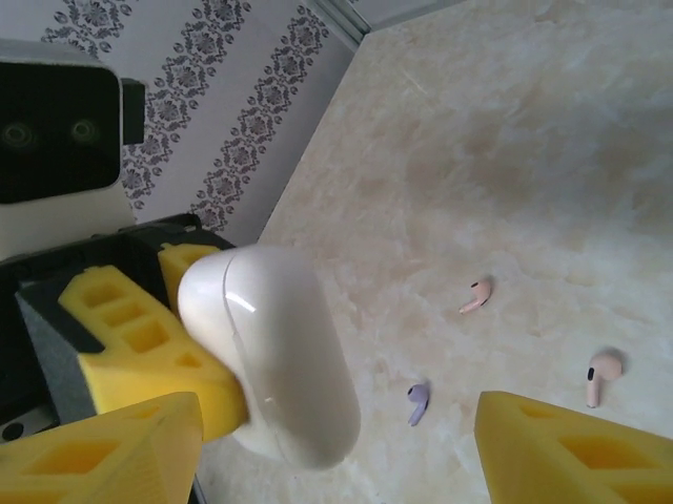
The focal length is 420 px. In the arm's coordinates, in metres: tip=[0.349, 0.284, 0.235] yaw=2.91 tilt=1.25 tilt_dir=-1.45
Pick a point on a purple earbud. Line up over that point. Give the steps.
Purple earbud: pixel (417, 401)
Going straight down, the gripper lands at: (339, 412)
Error right in the picture ≈ -0.128 m (measured parallel to the ground, though from here the point appears right of the landing spot)
Error up in the picture ≈ 0.080 m
Picture right, in the arm's axes = (cos(yaw), sin(yaw)) = (cos(2.91), sin(2.91)) = (-0.973, 0.230)
Picture up, in the arm's axes = (-sin(yaw), cos(yaw)) = (-0.230, -0.973)
Move = error right × picture right + error up × picture up = -0.128 × (-0.973, 0.230) + 0.080 × (-0.230, -0.973) = (0.106, -0.107) m
New position = tip + move = (0.349, 0.284) + (0.106, -0.107) = (0.455, 0.177) m
Length of the move = √(0.106² + (-0.107)²) = 0.151 m
Already lined up (within 0.02 m)? 0.151 ≥ 0.02, so no
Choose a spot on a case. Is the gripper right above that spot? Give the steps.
Case: pixel (268, 352)
Going straight down, the gripper lands at: (339, 412)
Error right in the picture ≈ -0.001 m
Error up in the picture ≈ 0.009 m
Picture right, in the arm's axes = (cos(yaw), sin(yaw)) = (cos(2.91), sin(2.91)) = (-0.973, 0.230)
Picture up, in the arm's axes = (-sin(yaw), cos(yaw)) = (-0.230, -0.973)
Move = error right × picture right + error up × picture up = -0.001 × (-0.973, 0.230) + 0.009 × (-0.230, -0.973) = (-0.001, -0.009) m
New position = tip + move = (0.349, 0.284) + (-0.001, -0.009) = (0.348, 0.275) m
Length of the move = √((-0.001)² + (-0.009)²) = 0.009 m
Lined up (within 0.02 m)? 0.009 < 0.02, so yes
